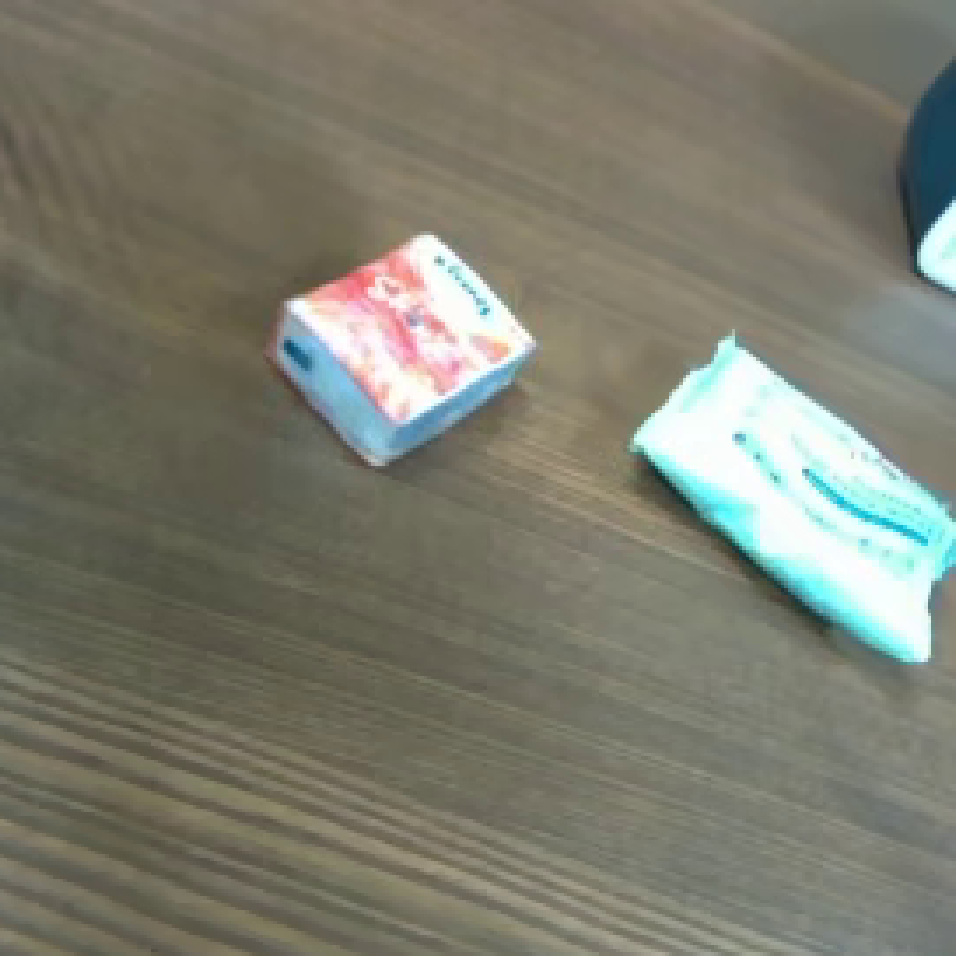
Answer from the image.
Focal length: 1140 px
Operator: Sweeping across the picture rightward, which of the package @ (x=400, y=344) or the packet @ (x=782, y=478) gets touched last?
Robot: the packet
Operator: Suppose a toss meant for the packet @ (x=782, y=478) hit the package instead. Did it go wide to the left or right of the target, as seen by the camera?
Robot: left
